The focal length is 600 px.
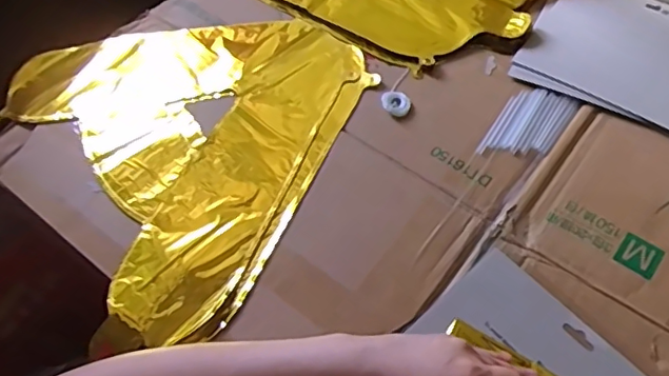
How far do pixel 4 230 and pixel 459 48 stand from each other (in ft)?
2.89

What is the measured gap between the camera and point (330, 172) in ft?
1.93

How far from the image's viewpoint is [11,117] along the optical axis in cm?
68.5

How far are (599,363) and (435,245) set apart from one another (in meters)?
0.16

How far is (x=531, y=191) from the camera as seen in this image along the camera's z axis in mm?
562

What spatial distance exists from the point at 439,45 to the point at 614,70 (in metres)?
0.18

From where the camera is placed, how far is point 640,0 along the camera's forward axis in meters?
0.68

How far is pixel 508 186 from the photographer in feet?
1.86

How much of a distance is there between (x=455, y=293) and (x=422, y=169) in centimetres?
13.0

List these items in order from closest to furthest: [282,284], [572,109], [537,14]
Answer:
[282,284], [572,109], [537,14]

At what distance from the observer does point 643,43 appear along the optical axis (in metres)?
0.64

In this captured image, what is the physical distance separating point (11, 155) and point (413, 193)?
1.430 ft

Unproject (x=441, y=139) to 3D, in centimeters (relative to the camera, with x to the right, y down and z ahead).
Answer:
(10.8, -4.9, 60.1)

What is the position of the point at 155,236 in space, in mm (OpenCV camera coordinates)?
(-168, 46, 566)

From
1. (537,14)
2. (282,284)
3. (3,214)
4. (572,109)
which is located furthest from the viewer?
(3,214)

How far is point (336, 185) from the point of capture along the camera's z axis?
1.905 feet

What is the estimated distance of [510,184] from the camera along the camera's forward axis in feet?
1.86

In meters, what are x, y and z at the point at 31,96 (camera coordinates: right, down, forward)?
(-0.353, -0.107, 0.698)

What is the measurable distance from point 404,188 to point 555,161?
0.486ft

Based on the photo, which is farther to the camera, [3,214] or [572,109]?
[3,214]

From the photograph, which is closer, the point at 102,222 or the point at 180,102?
the point at 102,222

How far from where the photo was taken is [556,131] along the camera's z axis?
595 millimetres

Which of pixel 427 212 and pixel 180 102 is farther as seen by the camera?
pixel 180 102
